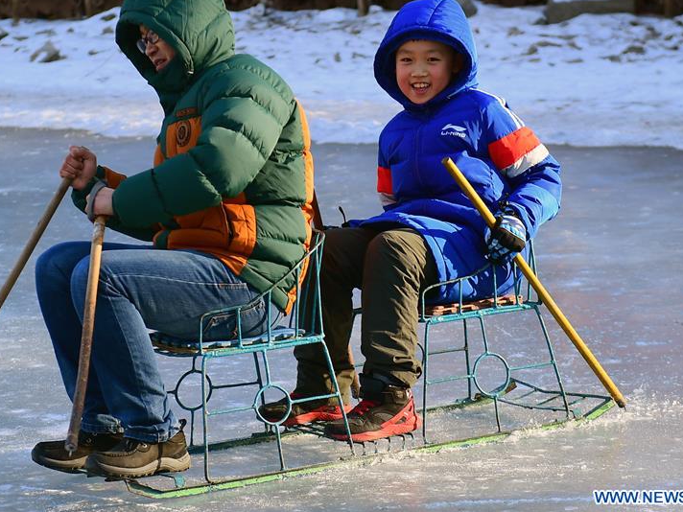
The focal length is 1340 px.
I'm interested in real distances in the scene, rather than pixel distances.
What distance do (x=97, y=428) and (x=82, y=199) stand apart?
0.62 metres

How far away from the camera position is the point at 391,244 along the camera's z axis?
346 cm

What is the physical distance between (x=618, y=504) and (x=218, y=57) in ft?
4.62

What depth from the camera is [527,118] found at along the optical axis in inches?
434

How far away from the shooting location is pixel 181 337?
3203 millimetres

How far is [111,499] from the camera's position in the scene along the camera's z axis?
324cm

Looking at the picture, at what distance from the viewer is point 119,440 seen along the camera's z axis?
3.17 m

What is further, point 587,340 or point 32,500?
point 587,340

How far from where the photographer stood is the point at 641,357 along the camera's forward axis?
14.5ft

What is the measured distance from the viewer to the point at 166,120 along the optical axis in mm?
3256

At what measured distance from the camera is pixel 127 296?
305 centimetres

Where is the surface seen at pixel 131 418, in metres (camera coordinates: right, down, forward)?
(-0.48, 0.38, 3.09)

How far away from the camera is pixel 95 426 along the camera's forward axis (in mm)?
3183

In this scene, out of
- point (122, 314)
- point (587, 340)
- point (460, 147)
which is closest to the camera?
point (122, 314)

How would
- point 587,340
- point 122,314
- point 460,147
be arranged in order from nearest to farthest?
point 122,314 → point 460,147 → point 587,340

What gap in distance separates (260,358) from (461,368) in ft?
2.26

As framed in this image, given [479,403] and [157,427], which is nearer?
[157,427]

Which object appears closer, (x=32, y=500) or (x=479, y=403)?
(x=32, y=500)

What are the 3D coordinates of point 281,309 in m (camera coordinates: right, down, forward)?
(-0.15, 0.13, 3.26)

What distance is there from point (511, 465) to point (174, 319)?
3.18 ft

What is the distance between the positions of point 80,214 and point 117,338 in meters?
4.37

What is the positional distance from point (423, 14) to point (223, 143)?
980 mm

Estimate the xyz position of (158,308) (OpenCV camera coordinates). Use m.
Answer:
(-0.42, 0.12, 3.08)
